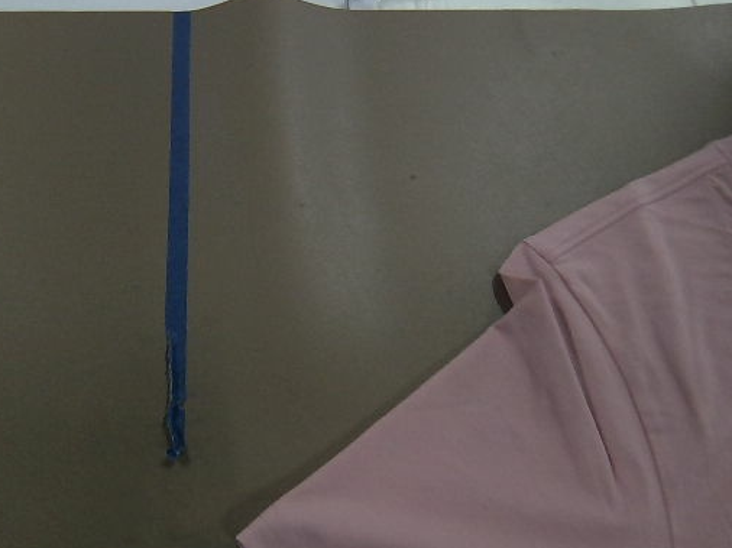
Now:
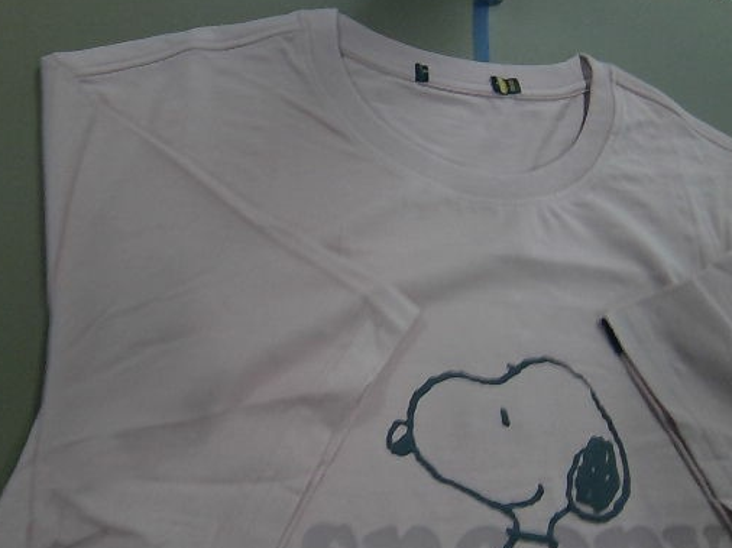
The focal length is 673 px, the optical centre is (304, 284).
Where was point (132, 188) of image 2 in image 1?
[640, 363]
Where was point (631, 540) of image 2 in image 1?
out of view
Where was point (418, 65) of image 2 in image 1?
out of view
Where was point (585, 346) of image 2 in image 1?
out of view
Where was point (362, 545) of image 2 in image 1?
out of view
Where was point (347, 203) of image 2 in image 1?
out of view
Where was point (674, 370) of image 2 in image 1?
out of view
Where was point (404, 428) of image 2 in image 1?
out of view
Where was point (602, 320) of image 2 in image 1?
out of view
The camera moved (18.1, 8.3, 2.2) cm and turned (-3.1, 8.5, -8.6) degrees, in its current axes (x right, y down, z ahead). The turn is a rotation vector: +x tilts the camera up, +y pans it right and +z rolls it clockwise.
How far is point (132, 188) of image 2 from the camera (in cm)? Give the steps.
Same point in image 1: (640, 363)
Lens distortion: small
Corrected for the turn = (640, 363) rotated by (3.1, -8.5, 8.6) degrees = (510, 362)
Parallax in x = 510 - 132 = 378 px
Pixels from centre = 510 - 304 = 206 px
Depth = (focal length * move right - pixels from centre * move ahead) / parallax = (673 * 18.1 - 206 * 2.2) / 378 = (12181.3 - 453.2) / 378 = 11728.1 / 378 = 31.0 cm
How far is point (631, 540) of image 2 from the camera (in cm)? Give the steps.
Same point in image 1: out of view, so can't triangulate
Estimated depth: about 31.1 cm
